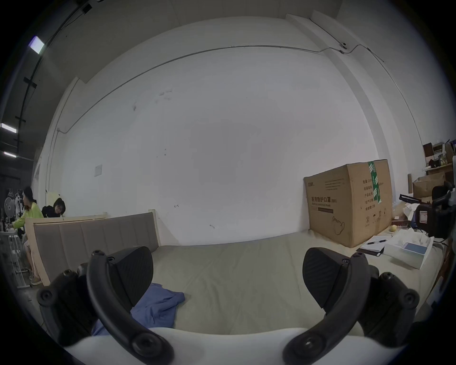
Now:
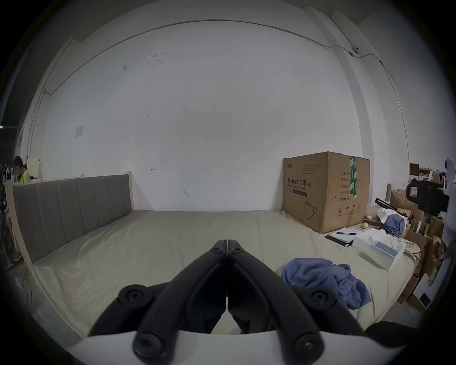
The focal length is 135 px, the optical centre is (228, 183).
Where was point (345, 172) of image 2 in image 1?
[366, 180]
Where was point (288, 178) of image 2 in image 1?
[311, 197]
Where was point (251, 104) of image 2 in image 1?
[263, 129]
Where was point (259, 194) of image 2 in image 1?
[285, 218]
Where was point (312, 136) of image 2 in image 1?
[327, 148]
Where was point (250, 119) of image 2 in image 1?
[264, 144]
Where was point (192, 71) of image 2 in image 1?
[200, 105]
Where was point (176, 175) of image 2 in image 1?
[200, 210]
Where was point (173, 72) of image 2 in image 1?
[181, 108]
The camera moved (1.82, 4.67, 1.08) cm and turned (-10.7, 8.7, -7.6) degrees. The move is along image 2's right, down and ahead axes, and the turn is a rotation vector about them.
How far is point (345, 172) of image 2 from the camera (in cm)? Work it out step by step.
Match in image 1: (366, 180)
Lens distortion: too large to triangulate
Estimated depth ≈ 63.7 cm
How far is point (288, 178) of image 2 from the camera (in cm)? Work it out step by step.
Match in image 1: (311, 197)
Lens distortion: too large to triangulate
Estimated depth ≈ 115.2 cm
